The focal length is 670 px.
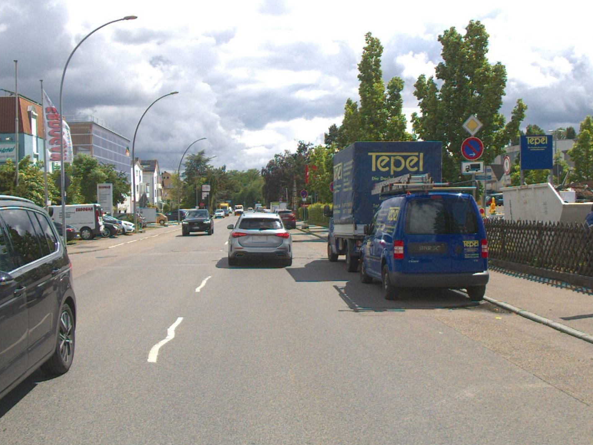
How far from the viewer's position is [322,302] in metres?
11.5

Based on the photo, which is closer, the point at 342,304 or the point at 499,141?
the point at 342,304

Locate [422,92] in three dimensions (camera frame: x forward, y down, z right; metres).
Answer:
(31.79, -5.79, 5.88)

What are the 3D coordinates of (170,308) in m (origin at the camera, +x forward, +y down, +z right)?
(10.79, 1.32, -2.03)

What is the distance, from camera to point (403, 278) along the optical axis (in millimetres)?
11415

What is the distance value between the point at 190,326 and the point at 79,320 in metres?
2.29

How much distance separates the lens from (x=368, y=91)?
37098mm

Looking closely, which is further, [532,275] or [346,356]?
[532,275]

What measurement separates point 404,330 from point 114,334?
3713 millimetres

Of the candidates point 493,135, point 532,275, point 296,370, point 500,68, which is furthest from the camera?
point 493,135

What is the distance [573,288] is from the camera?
12.4 meters

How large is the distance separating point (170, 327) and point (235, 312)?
5.19ft

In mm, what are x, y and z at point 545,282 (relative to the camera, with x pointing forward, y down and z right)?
(13421, 1117, 4864)

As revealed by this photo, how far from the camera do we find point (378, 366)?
6873 millimetres

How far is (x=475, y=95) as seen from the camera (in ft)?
99.5

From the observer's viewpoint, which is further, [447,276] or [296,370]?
[447,276]

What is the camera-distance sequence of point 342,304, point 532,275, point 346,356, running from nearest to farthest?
1. point 346,356
2. point 342,304
3. point 532,275

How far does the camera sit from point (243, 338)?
8.22 m

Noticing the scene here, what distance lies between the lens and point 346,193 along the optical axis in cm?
1719

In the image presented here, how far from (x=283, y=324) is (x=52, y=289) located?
3982mm

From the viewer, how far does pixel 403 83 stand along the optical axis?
1486 inches

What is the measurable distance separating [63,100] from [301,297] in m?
22.0

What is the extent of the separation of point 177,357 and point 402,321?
140 inches
